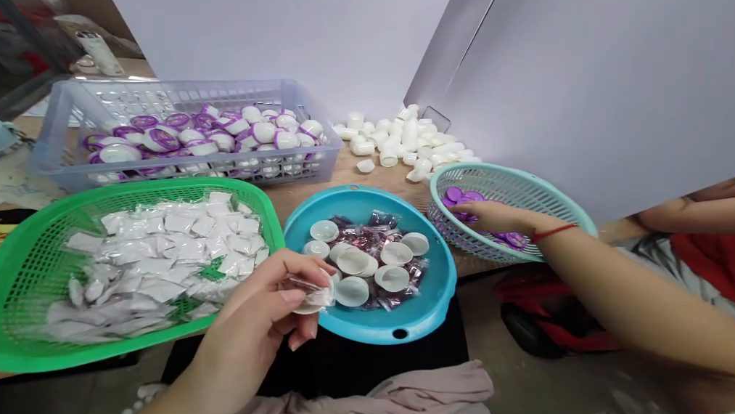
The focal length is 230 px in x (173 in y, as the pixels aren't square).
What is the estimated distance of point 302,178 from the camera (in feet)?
1.632

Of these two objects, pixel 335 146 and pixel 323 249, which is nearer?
pixel 323 249

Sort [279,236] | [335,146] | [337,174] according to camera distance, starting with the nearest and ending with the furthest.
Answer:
[279,236] < [335,146] < [337,174]

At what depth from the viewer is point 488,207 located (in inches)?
15.43

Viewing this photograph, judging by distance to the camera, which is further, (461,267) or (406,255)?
(461,267)

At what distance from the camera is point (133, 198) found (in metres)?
0.303

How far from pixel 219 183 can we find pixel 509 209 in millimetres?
445

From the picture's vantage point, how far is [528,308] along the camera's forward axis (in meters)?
1.122

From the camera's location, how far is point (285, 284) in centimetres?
16.3

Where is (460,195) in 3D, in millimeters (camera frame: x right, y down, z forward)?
(217, -34, 559)

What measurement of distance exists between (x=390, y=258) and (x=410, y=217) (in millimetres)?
100

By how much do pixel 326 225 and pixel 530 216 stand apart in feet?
0.976

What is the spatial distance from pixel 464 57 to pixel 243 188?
2.422 feet

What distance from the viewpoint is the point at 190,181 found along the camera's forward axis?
1.045 ft

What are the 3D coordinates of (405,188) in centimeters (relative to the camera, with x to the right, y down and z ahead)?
(9.0, -5.9, 55.8)

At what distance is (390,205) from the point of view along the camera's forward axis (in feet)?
1.299

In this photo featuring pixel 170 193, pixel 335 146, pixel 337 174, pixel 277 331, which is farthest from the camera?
pixel 337 174

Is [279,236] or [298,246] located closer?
[279,236]

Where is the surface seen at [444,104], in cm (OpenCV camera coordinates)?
(26.7, -47.6, 83.1)

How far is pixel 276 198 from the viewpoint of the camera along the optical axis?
1.539ft

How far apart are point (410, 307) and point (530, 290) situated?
1173mm

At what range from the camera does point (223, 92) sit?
1.529ft

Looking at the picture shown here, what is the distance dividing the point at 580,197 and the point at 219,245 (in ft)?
6.286
